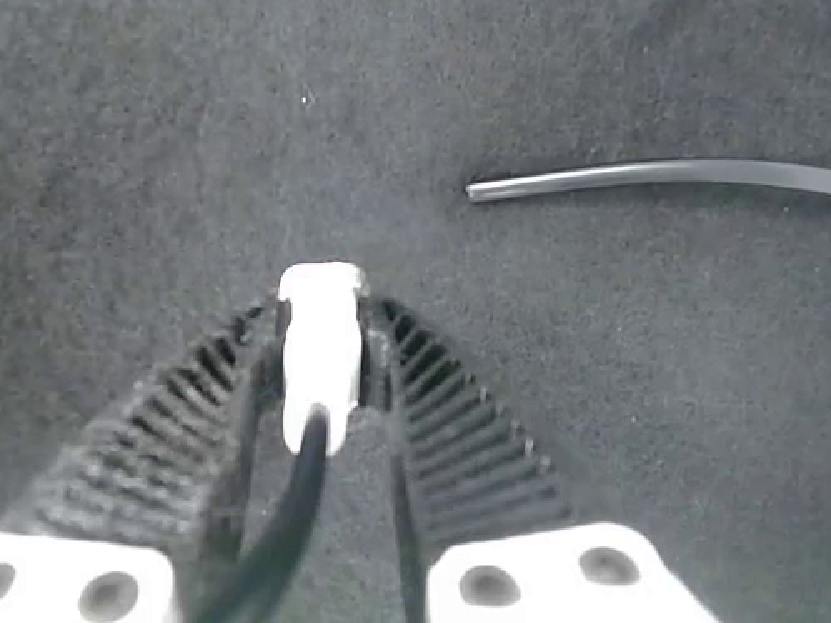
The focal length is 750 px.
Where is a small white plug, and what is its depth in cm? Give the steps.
Location: (320, 343)
Endpoints: (284, 357), (360, 361)
Size in the image = √((360 − 284)² + (361 − 357)²) = 76 px
Actual size ≈ 1.2 cm
Distance from the camera = focal length × actual size / size in the image = 750 × 1.2 / 76 = 11.8 cm
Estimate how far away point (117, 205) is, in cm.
17.8
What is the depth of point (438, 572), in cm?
7.5
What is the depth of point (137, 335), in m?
0.182
